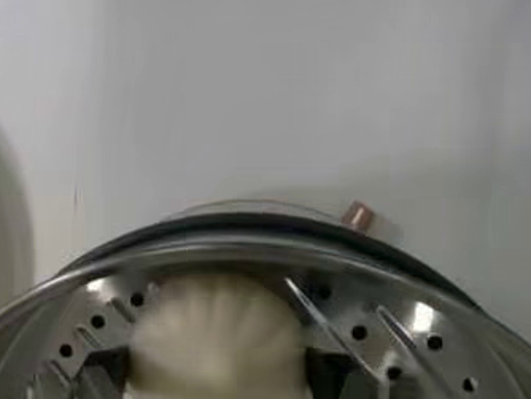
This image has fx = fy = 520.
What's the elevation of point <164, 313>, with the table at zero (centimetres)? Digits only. 19.3
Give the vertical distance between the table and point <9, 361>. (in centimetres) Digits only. 15.5
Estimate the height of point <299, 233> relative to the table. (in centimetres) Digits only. 20.6
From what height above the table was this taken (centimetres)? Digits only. 38.2
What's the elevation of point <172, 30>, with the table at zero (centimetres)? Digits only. 0.0
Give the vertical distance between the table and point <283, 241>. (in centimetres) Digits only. 21.3
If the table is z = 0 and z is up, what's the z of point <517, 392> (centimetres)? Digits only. 15.5
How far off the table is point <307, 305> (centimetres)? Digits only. 14.6
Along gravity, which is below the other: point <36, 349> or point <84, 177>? point <84, 177>
